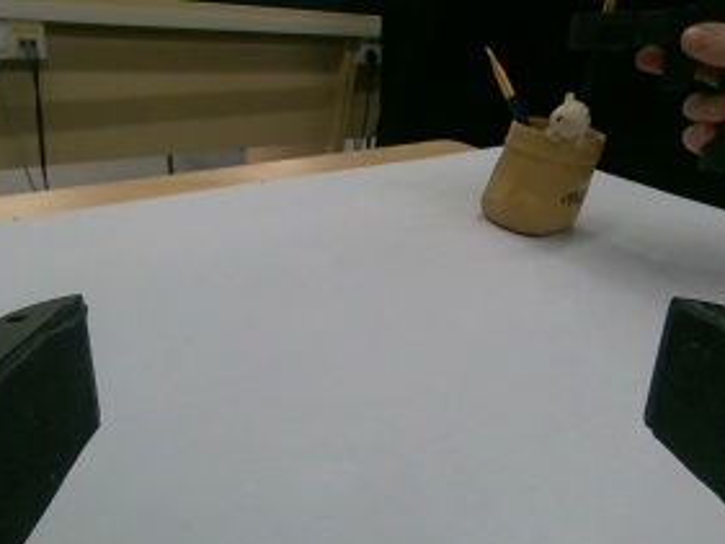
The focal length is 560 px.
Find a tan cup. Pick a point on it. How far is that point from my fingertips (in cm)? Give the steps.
Where the fingertips would meet: pixel (361, 319), depth ≈ 11.2 cm
Tan cup: pixel (537, 186), depth ≈ 42.6 cm
Forward = object depth − fingertip depth = 42.6 − 11.2 = 31.4 cm
Right of the fingertips ≈ 16.3 cm
Down from the fingertips ≈ -9.6 cm
Total distance = √(forward² + right² + down²) = √(31.4² + 16.3² + (-9.6)²) = 36.7 cm
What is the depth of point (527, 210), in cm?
43.4
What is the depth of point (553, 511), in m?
0.21
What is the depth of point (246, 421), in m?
0.23
